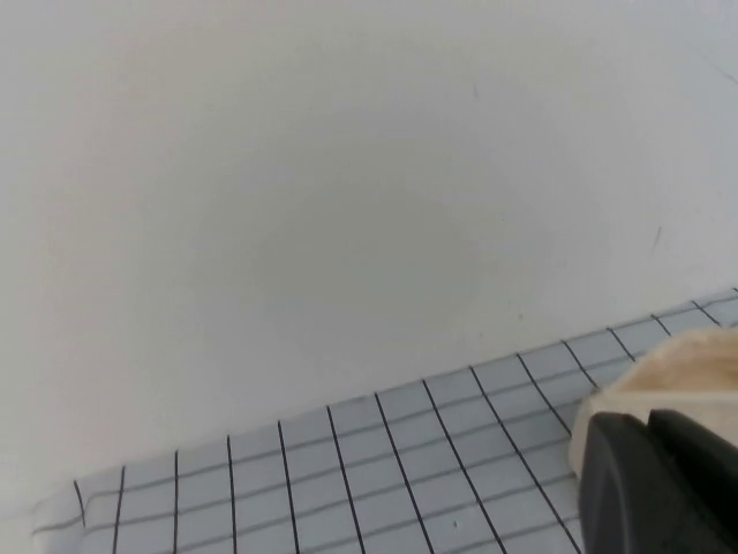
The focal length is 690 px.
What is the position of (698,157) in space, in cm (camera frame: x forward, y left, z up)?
(64.8, -30.7, 11.9)

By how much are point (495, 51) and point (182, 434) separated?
0.444 metres

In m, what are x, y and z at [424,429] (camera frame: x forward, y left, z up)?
(0.637, -0.055, -0.131)

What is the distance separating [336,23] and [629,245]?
0.357m

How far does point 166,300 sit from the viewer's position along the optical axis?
1.958 feet

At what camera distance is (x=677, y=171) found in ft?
2.132

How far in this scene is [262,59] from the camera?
515mm

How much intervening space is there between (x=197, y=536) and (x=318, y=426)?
0.148 meters

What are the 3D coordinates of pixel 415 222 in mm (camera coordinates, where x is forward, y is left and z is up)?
(613, -45, 57)

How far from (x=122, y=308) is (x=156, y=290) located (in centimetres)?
3.3

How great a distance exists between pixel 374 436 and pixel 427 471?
6.9 cm

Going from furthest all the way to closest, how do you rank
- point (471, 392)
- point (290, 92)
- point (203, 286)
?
point (471, 392) > point (203, 286) > point (290, 92)

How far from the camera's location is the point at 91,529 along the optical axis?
2.000ft

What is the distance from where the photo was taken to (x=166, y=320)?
606 millimetres

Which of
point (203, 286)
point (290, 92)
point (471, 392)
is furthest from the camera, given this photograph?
point (471, 392)

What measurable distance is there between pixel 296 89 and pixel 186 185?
4.52 inches

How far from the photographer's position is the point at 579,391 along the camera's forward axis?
0.640 m

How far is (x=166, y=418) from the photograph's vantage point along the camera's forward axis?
656mm

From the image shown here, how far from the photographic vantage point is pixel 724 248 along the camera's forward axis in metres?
0.707

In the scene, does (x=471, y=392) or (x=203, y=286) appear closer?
(x=203, y=286)

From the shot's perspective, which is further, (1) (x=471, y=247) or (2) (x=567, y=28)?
(1) (x=471, y=247)

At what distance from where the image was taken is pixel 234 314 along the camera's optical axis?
0.618m
